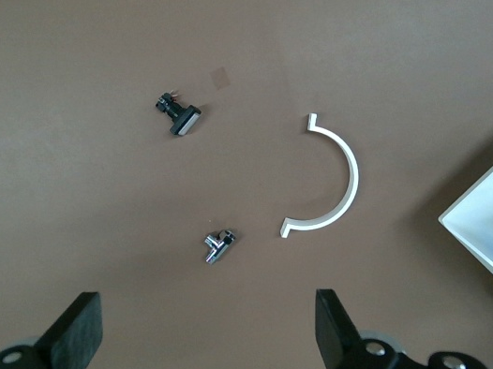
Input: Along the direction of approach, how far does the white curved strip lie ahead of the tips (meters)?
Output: 0.39 m.
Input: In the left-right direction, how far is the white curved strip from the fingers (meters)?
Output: Right 0.11 m.
